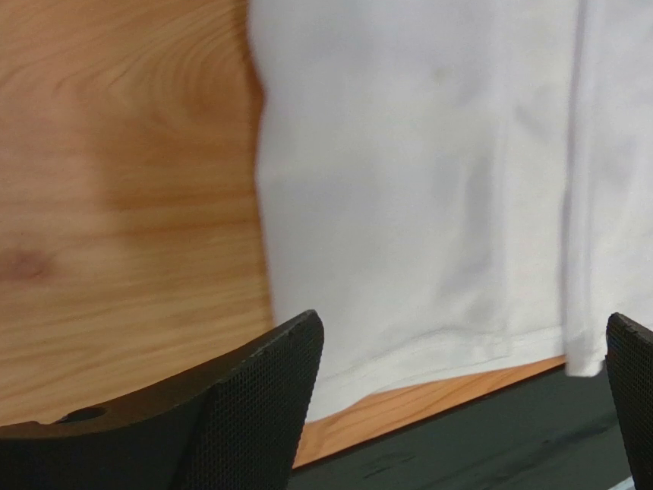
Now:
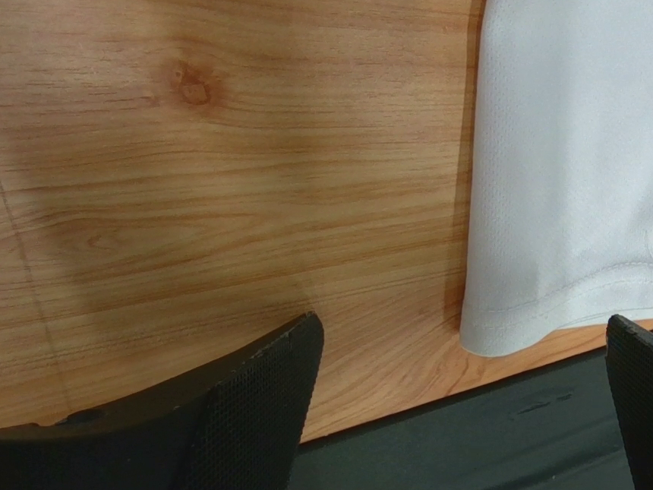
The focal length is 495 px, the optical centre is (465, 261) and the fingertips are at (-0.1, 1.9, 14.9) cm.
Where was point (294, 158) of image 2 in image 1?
[121, 303]
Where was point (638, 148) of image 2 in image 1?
[424, 242]
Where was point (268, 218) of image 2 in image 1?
[104, 348]
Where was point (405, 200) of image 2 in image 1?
[222, 321]
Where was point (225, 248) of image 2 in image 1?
[68, 375]
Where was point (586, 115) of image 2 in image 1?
[370, 226]
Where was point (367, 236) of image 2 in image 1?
[193, 351]
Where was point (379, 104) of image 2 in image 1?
[187, 255]
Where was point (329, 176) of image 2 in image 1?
[153, 312]
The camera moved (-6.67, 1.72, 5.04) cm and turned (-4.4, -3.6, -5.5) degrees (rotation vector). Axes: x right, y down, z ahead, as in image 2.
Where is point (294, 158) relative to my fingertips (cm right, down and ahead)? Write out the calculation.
Same point in image 1: (121, 303)
Lens distortion: small
Corrected for the turn = (121, 303) rotated by (4.4, 3.6, 5.5) degrees = (165, 234)
Shift in x = 165 - 294 = -129 px
Pixels from centre = 165 - 465 = -300 px
Depth = (focal length * move right - pixels from centre * move ahead) / shift = (495 * (-6.67) - (-300) * 5.04) / (-129) = (-3301.65 - (-1512)) / (-129) = -1789.65 / (-129) = 13.9 cm
Right of the camera = (x - centre x) * depth / focal length = (294 - 465) * 13.9 / 495 = -4.8 cm
Down from the camera = (y - centre y) * depth / focal length = (158 - 261) * 13.9 / 495 = -2.9 cm
From the fingertips = (right, down, depth) - fingertips = (-4.8, -2.9, 13.9) - (-0.1, 1.9, 14.9) = (-4.7, -4.8, -1.0) cm
Between the fingers? no
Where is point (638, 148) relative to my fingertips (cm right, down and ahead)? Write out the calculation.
Same point in image 1: (424, 242)
Lens distortion: small
Corrected for the turn = (424, 242) rotated by (4.4, 3.6, 5.5) degrees = (459, 202)
Shift in x = 459 - 638 = -179 px
Pixels from centre = 459 - 465 = -6 px
Depth = (focal length * move right - pixels from centre * move ahead) / shift = (495 * (-6.67) - (-6) * 5.04) / (-179) = (-3301.65 - (-30.24)) / (-179) = -3271.41 / (-179) = 18.3 cm
Right of the camera = (x - centre x) * depth / focal length = (638 - 465) * 18.3 / 495 = 6.4 cm
Down from the camera = (y - centre y) * depth / focal length = (148 - 261) * 18.3 / 495 = -4.2 cm
From the fingertips = (right, down, depth) - fingertips = (6.4, -4.2, 18.3) - (-0.1, 1.9, 14.9) = (6.5, -6.1, 3.4) cm
Between the fingers? no
